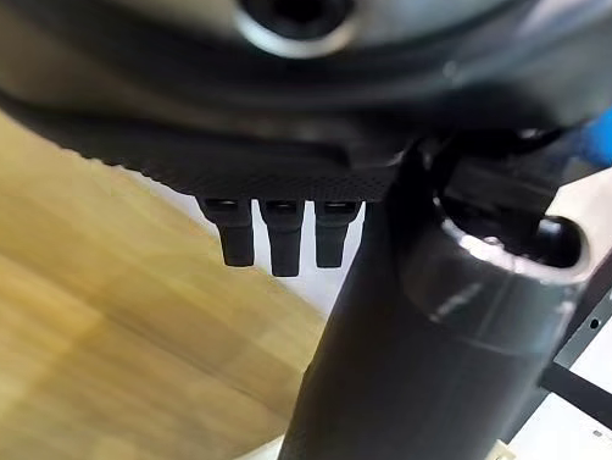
Report the point-to-point distance between the point at (161,12) and the point at (362,247).
A: 42 millimetres B: 25 millimetres C: 14 millimetres
Answer: A: 42 millimetres
Pick the farther one: the point at (589,12) or the point at (362,247).
A: the point at (589,12) B: the point at (362,247)
Answer: B: the point at (362,247)
How far away from the viewer does the point at (126,393) sit?
A: 49 millimetres B: 177 millimetres C: 93 millimetres D: 26 millimetres
Answer: B: 177 millimetres
Estimate depth: the point at (204,394).
A: 131 millimetres B: 206 millimetres C: 322 millimetres D: 84 millimetres
Answer: B: 206 millimetres
